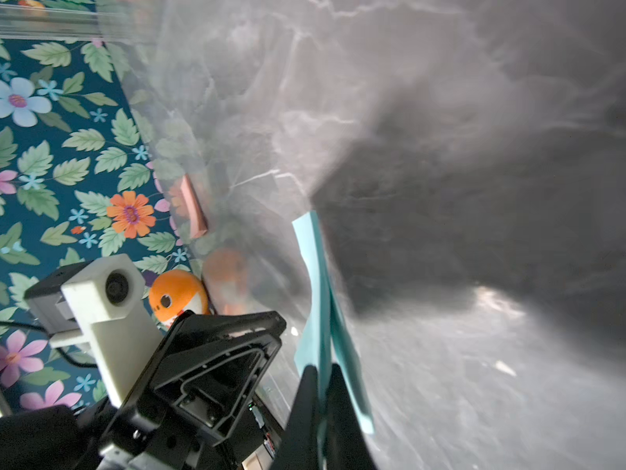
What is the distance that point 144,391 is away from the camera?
0.538 feet

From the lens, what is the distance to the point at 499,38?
0.07 metres

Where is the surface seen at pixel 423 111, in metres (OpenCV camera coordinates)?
(0.036, -0.038, 0.086)

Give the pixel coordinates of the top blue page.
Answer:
(314, 285)

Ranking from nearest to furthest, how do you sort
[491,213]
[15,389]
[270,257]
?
1. [491,213]
2. [270,257]
3. [15,389]

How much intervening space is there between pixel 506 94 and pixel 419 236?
0.165 ft

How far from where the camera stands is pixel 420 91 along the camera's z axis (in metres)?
0.08

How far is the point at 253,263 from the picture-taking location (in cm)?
26.4

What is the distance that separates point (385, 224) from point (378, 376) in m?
0.09

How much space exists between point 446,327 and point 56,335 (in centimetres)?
21.7

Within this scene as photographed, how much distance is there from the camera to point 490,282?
3.44 inches

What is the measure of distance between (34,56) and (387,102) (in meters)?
0.78

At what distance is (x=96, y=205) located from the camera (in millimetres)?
588

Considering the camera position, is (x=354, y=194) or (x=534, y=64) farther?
(x=354, y=194)

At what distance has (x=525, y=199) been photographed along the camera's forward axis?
72 millimetres

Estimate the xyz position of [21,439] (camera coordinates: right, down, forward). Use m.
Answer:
(-0.188, 0.123, 0.173)

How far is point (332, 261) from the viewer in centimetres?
15.4

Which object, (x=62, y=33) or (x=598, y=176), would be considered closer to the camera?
(x=598, y=176)
